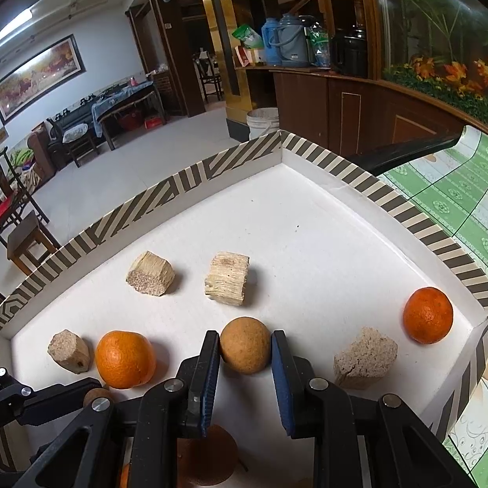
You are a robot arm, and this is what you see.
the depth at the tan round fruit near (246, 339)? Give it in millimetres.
~108 millimetres
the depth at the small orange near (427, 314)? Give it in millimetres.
~99 millimetres
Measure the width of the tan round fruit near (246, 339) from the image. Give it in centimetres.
~2.4 centimetres
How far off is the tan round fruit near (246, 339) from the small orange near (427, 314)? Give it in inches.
~3.8 inches
